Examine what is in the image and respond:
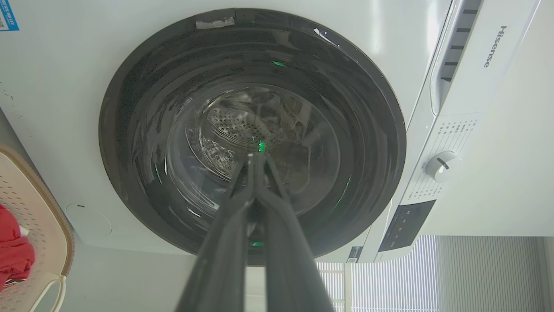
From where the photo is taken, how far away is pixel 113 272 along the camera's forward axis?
0.790 metres

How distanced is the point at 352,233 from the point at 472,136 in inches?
10.78

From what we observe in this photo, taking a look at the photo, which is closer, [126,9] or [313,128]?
[126,9]

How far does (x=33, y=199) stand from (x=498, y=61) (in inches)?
29.86

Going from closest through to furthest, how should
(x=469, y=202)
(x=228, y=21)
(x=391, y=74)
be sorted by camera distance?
(x=228, y=21) → (x=391, y=74) → (x=469, y=202)

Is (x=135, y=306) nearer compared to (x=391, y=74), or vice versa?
(x=391, y=74)

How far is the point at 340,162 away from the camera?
43.7cm

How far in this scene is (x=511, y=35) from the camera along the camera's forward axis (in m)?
0.337

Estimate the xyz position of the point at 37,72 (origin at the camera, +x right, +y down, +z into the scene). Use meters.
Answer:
(-0.388, -0.135, 0.356)

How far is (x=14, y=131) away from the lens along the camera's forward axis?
42.7cm

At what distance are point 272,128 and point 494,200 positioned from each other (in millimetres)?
723

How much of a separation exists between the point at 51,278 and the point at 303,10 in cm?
60.5

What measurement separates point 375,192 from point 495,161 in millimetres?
436

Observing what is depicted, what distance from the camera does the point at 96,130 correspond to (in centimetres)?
41.6

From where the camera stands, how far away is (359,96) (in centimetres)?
34.8

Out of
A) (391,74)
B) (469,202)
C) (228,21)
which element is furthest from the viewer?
(469,202)

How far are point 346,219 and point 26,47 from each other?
23.98 inches

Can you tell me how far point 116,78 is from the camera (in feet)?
1.072

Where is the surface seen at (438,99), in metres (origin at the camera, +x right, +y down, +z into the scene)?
(0.251, -0.089, 0.393)

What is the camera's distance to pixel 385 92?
342 mm

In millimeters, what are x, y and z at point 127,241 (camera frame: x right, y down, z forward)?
(-379, 218, 607)

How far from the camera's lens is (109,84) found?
33.3cm
